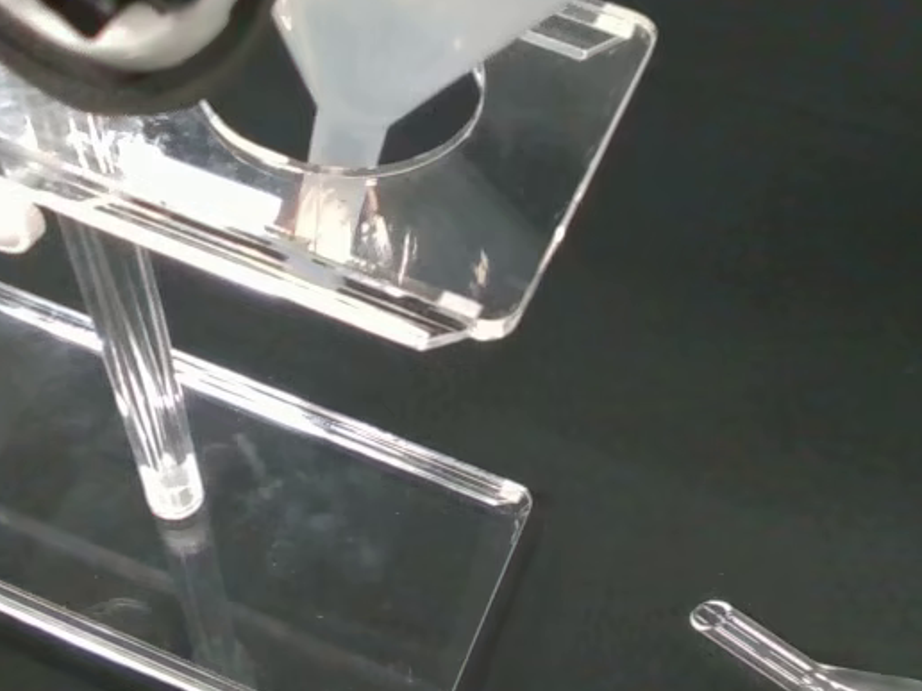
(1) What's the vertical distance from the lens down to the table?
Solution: 0.305 m.
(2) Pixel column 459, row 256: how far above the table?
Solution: 0.187 m.
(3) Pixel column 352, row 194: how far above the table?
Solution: 0.187 m.
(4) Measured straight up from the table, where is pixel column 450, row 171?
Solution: 0.187 m.
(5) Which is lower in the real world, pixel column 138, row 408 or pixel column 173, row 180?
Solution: Pixel column 138, row 408.
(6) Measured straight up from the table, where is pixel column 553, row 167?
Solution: 0.187 m.
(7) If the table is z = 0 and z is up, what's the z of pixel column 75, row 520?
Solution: 0.000 m.
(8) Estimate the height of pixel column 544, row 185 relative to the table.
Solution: 0.187 m.
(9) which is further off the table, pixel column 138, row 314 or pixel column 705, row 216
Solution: Pixel column 138, row 314.
